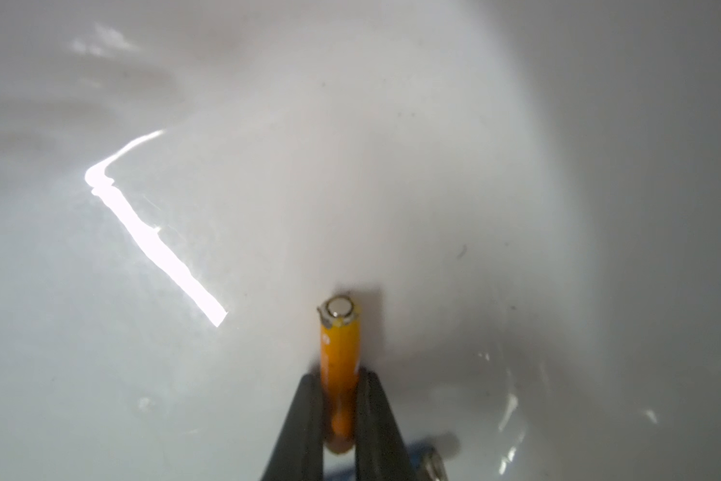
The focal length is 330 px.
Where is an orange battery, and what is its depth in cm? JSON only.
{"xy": [339, 313], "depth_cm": 7.9}
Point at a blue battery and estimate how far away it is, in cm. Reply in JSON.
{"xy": [426, 459], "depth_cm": 10.3}
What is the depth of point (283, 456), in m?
0.064
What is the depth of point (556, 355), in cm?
9.6
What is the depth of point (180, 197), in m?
0.077
